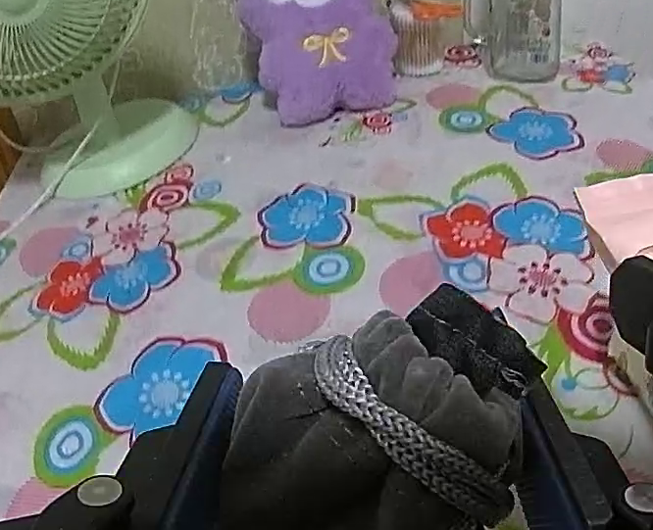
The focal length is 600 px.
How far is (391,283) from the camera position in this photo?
1.276 ft

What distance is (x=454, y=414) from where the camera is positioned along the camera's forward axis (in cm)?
8.9

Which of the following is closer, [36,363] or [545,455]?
[545,455]

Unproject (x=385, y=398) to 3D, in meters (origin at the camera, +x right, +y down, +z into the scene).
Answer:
(0.009, 0.021, 0.093)

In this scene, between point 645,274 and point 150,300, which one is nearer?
point 645,274

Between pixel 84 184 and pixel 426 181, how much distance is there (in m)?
0.32

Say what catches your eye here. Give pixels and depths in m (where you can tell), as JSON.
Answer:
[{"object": "flowered table", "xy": [185, 321], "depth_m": 0.392}, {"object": "green fan", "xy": [24, 18], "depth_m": 0.384}, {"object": "glass jar", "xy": [524, 8]}, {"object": "purple plush toy", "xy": [323, 37], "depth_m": 0.538}, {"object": "grey drawstring pouch", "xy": [372, 478], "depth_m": 0.090}]

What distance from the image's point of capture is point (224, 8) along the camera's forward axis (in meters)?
0.63

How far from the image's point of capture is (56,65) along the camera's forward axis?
0.43m

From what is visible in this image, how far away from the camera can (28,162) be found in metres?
0.62

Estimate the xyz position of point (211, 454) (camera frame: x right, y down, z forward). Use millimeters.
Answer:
(-19, 31, 96)

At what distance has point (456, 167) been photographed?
48.1 centimetres

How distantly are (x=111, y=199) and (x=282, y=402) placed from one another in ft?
1.57

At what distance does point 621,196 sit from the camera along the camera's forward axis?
0.434 feet

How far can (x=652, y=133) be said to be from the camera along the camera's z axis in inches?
18.82

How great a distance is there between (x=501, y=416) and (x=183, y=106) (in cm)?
62.9

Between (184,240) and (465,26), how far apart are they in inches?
17.69

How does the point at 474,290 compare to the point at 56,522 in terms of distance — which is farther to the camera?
the point at 474,290
